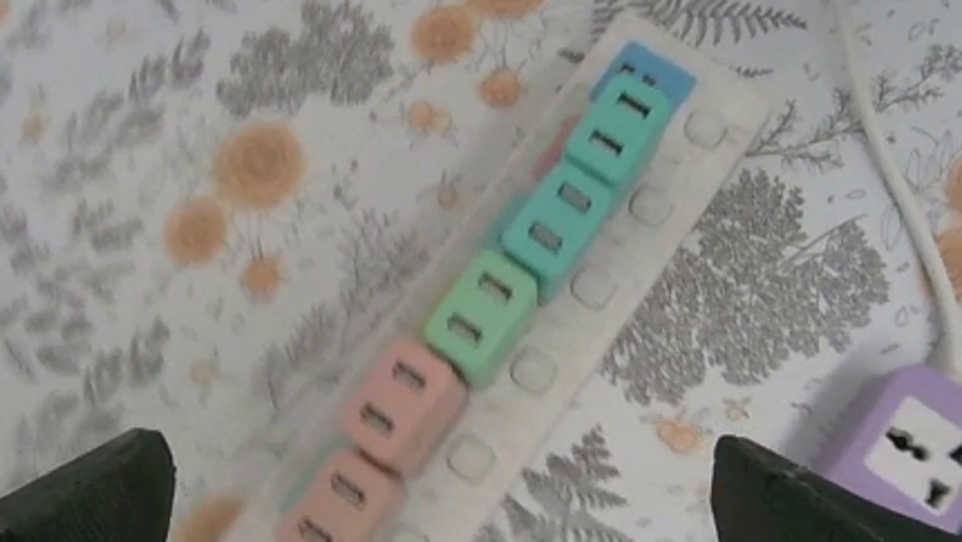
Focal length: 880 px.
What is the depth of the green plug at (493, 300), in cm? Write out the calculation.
Physical span ≈ 4.1 cm
Endpoints: (450, 362), (518, 265)
Span in pixels = √((518 − 450)² + (362 − 265)²) = 118 px
Depth = focal length × physical span / span in pixels = 880 × 4.1 / 118 = 30.6 cm
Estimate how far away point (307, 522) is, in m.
0.292
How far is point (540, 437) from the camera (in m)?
0.337
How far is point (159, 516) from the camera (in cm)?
14.4
